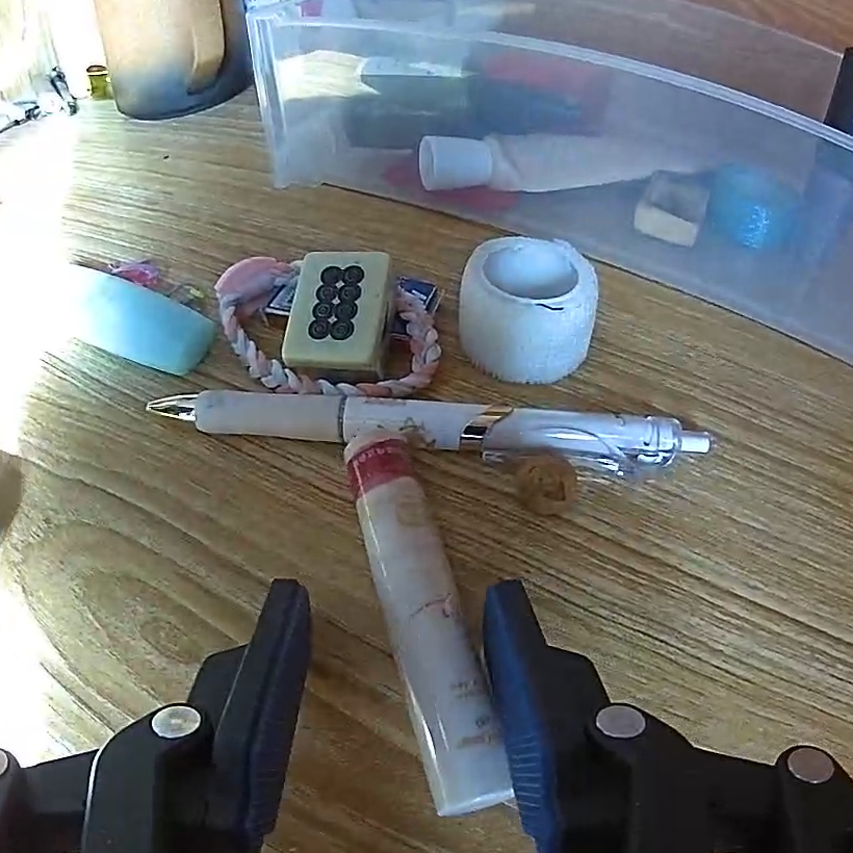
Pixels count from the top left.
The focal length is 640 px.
Seen from the camera, the white tube @ (430,638) lies at a depth of 0.113 meters.
Edge to edge, the white tube @ (430,638) spans 0.014 meters.
